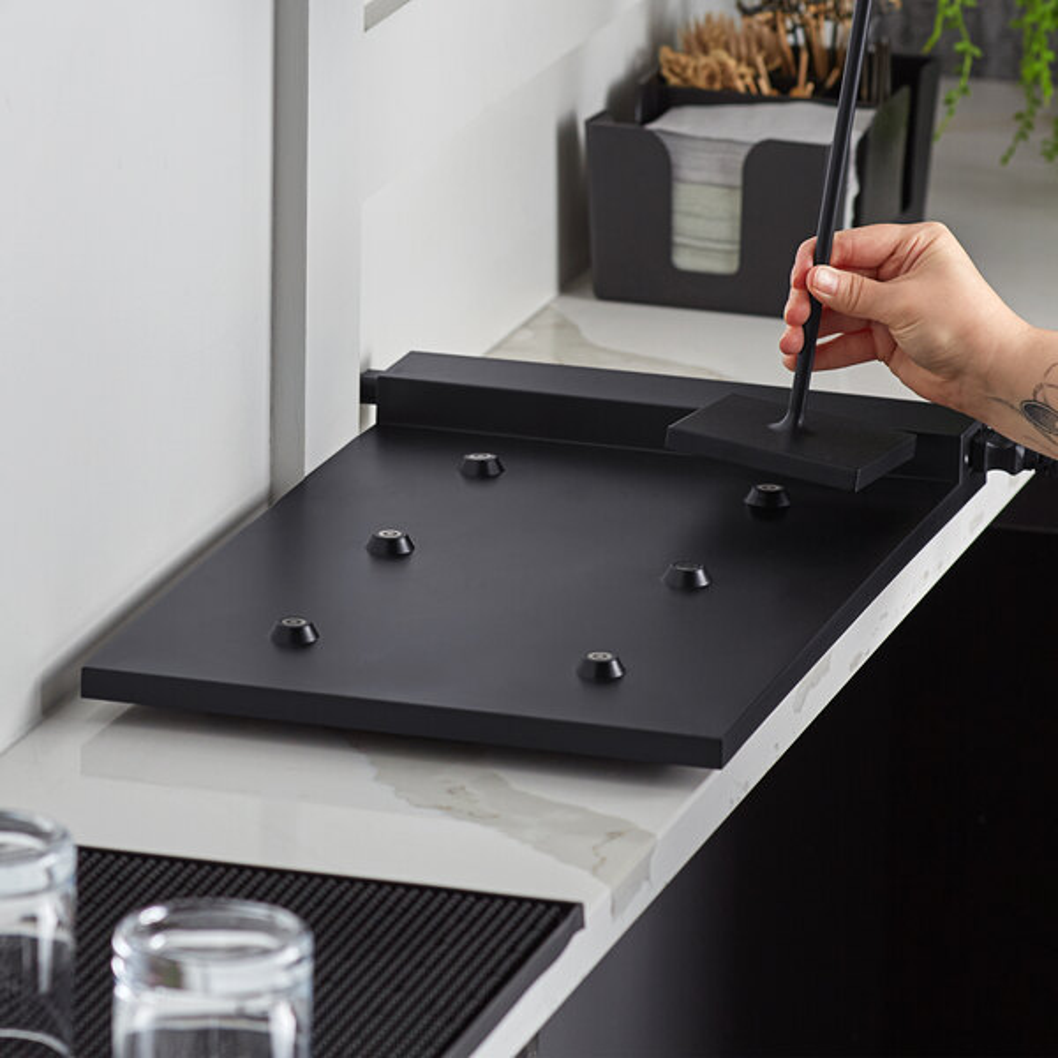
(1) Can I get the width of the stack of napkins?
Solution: 0.12 m.
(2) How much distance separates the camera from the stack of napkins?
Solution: 1.97 m.
